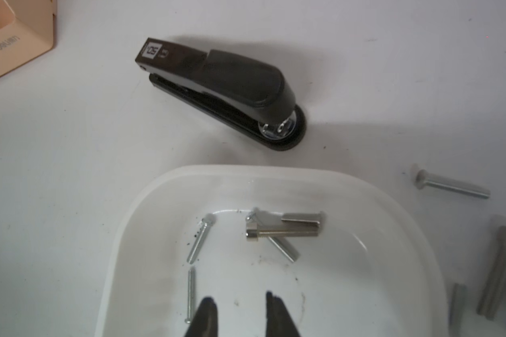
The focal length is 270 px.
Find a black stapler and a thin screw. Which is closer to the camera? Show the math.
Black stapler: pixel (237, 88), depth ~ 16.4 cm
Thin screw: pixel (207, 220), depth ~ 20.2 cm
Compare the depths: 16.4 < 20.2
Closer: black stapler
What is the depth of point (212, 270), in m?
0.197
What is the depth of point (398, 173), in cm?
17.7
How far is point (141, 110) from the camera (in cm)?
25.8
